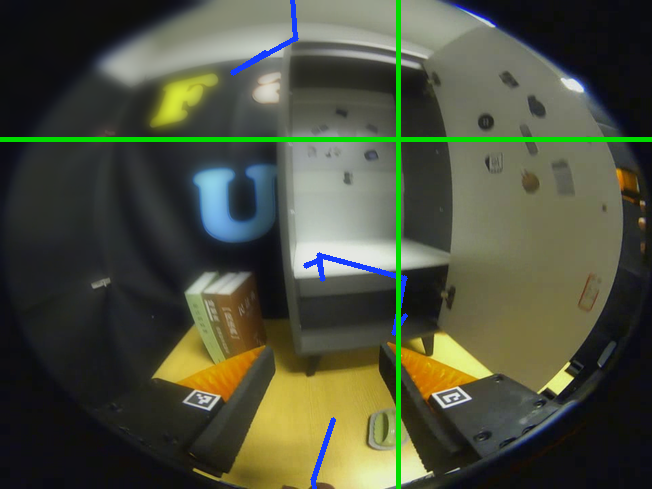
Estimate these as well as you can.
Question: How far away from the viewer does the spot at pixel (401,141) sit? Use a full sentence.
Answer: The spot at pixel (401,141) is at a depth of 0.645 metres.

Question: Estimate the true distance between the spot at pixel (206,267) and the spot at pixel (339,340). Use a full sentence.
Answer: The spot at pixel (206,267) and the spot at pixel (339,340) are 0.595 metres apart.

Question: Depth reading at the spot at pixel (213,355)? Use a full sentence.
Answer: The distance between the lens and the spot at pixel (213,355) is 0.463 metres.

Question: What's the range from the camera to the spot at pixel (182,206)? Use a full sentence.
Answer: The estimated depth of the spot at pixel (182,206) from the camera is 0.682 metres.

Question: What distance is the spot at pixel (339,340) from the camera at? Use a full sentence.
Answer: Along the camera's viewing axis, the spot at pixel (339,340) is 0.452 metres out.

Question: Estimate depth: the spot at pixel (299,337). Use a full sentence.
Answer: The distance from the camera to the spot at pixel (299,337) is 0.422 metres.

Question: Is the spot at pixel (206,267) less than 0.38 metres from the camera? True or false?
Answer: false

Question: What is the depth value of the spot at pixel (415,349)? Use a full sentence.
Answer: Along the camera's viewing axis, the spot at pixel (415,349) is 0.532 metres out.

